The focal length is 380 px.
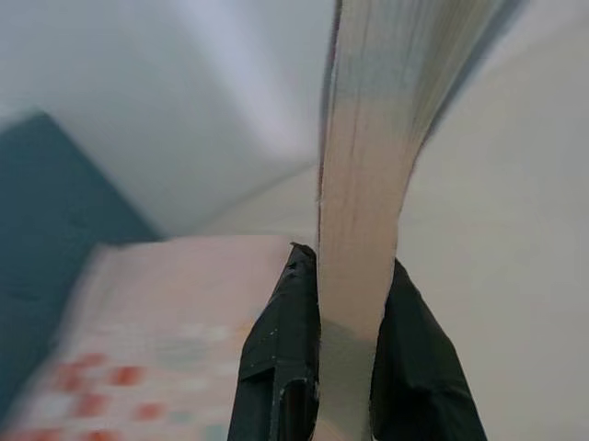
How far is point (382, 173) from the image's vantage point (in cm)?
6.4

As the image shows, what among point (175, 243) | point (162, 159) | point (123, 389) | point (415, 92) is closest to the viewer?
point (415, 92)

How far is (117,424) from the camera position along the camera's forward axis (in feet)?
1.276

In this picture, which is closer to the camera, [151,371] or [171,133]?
[151,371]

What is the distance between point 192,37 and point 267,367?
0.887 meters

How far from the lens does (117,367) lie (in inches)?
17.59

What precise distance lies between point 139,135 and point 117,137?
5.0cm

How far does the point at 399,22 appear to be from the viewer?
0.060 m

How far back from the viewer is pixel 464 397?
6.1 centimetres

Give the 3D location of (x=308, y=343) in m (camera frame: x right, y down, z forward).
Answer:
(0.002, 0.021, 0.064)

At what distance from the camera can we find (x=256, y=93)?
34.48 inches

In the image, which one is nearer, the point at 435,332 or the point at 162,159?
the point at 435,332

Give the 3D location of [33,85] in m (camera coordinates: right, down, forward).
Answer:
(-0.574, -0.294, 0.813)

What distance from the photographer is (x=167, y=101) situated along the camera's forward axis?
2.807 feet

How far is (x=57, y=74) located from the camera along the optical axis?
0.809 meters

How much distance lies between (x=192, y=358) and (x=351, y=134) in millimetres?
460

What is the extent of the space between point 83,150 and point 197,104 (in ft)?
0.948

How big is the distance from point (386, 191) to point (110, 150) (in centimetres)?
94.9

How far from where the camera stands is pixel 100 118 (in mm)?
851

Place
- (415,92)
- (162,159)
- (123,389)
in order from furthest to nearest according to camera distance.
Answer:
1. (162,159)
2. (123,389)
3. (415,92)

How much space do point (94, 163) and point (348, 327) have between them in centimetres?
96.6

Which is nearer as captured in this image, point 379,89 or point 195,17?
point 379,89

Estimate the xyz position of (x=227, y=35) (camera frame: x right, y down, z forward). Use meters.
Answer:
(-0.150, -0.405, 0.816)
